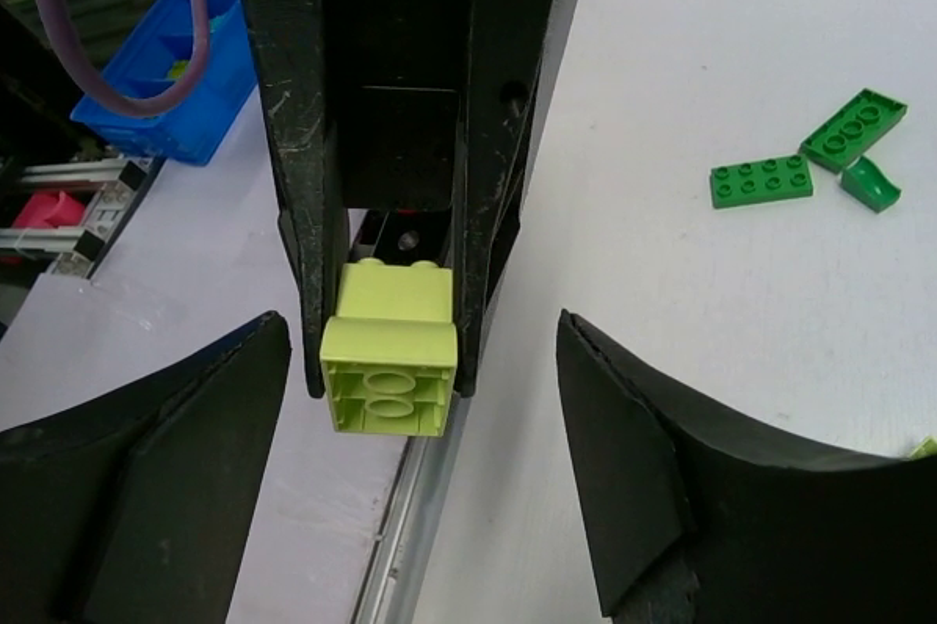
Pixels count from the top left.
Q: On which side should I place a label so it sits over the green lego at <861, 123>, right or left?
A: right
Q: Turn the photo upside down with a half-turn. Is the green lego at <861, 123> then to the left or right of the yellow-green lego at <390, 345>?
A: left
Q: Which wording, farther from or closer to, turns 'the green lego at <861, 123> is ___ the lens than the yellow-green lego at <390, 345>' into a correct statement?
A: farther from
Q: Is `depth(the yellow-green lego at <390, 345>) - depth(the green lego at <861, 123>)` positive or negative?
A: negative
